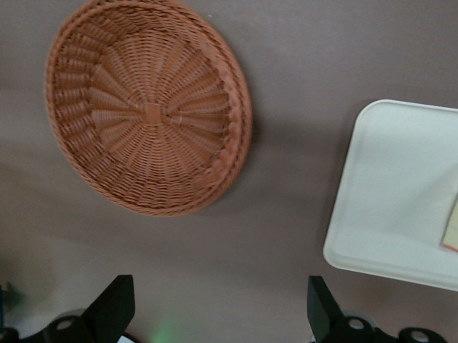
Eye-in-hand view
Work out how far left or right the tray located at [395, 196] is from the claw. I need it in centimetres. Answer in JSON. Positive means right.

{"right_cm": 23}

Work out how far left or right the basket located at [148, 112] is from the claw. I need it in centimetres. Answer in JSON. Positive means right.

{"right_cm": -13}

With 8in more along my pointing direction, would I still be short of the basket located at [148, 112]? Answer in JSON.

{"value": true}

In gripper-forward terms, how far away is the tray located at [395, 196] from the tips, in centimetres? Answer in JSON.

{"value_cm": 26}

